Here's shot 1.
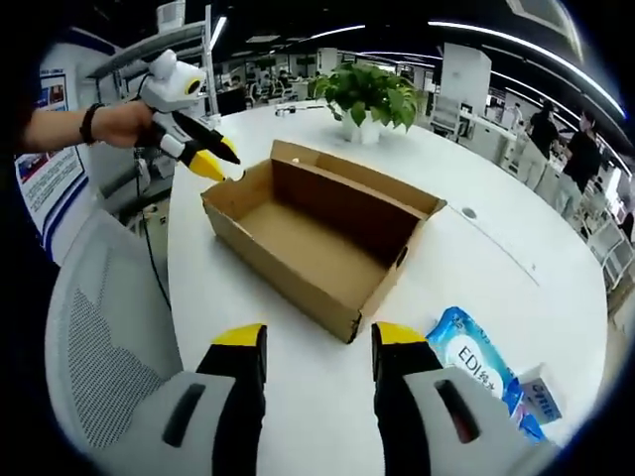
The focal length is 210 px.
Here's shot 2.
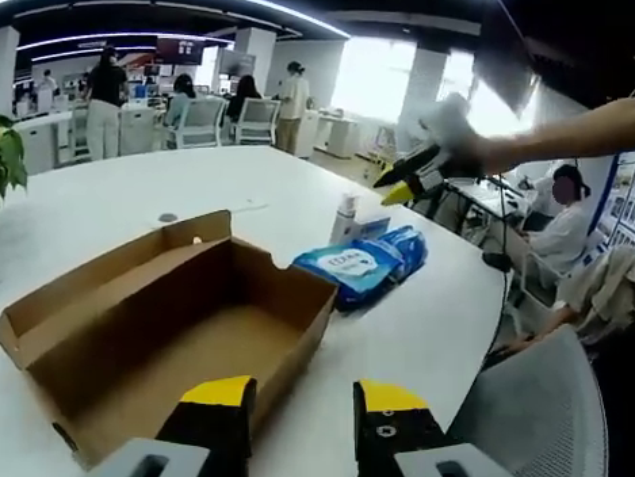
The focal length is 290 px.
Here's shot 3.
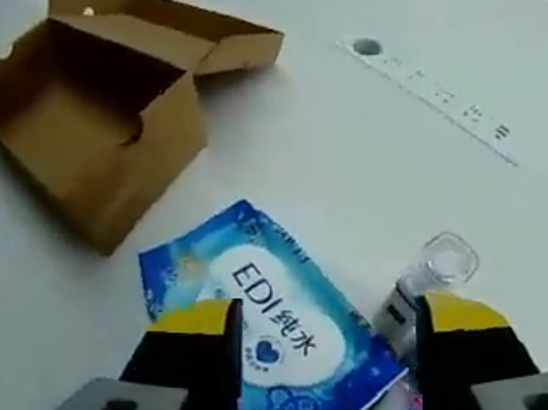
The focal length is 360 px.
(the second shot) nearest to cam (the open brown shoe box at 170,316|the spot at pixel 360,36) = the open brown shoe box at 170,316
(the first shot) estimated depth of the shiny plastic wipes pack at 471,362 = 14.5 cm
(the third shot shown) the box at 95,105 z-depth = 39.4 cm
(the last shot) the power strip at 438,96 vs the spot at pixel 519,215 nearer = the spot at pixel 519,215
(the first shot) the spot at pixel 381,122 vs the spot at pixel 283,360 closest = the spot at pixel 283,360
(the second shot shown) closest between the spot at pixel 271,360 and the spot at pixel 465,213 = the spot at pixel 271,360
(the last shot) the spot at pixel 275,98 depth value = 39.2 cm
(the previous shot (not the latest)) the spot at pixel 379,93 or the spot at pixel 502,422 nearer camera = the spot at pixel 502,422
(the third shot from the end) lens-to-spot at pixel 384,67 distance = 431.3 cm
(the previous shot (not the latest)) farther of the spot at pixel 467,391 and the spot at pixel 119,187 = the spot at pixel 119,187
